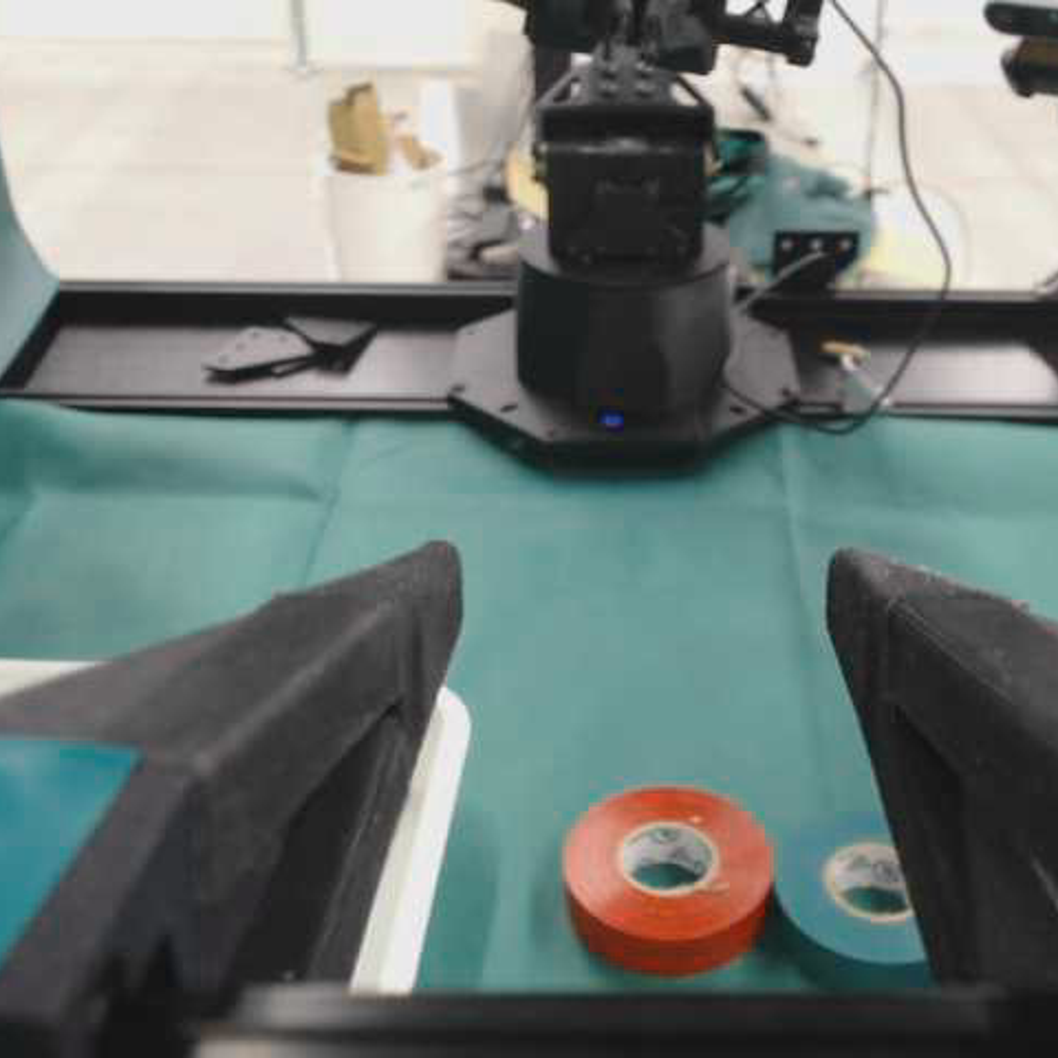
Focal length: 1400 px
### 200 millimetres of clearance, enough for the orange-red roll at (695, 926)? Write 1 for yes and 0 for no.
1

